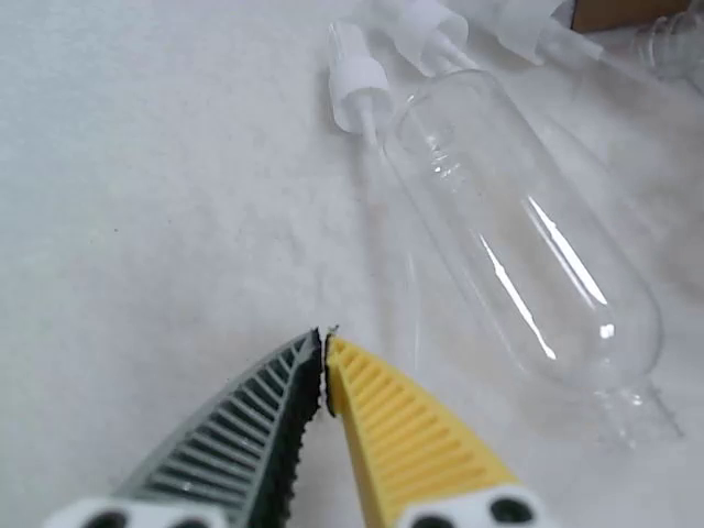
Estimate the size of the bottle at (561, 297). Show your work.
Real size: about 13.8 cm
Opposite edges: (412, 97), (663, 434)
Size in pixels = sqrt((663 - 412)^2 + (434 - 97)^2) = 420 px
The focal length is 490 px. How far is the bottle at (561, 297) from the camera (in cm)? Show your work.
Depth = focal length * real size / size in pixels = 490 * 13.8 / 420 = 16.1 cm
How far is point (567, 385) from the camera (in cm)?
14.3
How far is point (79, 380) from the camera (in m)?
0.198
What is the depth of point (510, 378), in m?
0.148
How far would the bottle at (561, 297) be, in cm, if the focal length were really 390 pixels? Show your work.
Depth = focal length * real size / size in pixels = 390 * 13.8 / 420 = 12.8 cm
